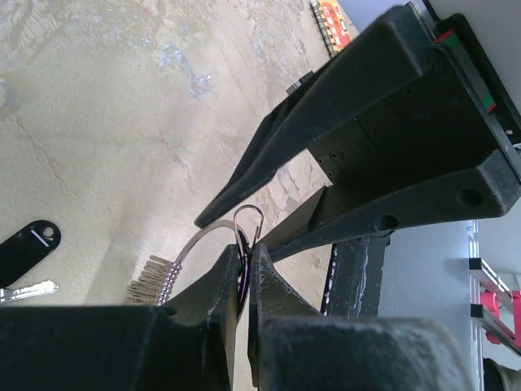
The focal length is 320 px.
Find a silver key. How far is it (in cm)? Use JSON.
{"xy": [44, 288], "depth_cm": 19.9}
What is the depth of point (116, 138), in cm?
24.7
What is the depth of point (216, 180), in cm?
30.7
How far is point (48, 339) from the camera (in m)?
0.03
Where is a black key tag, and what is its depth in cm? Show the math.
Pixel: (37, 239)
Edge pixels: (12, 236), (35, 265)
Span in pixels = √((35 - 12)² + (265 - 236)²) = 37 px
Physical span ≈ 2.2 cm
Distance = focal length · physical span / span in pixels = 320 · 2.2 / 37 = 19.0 cm
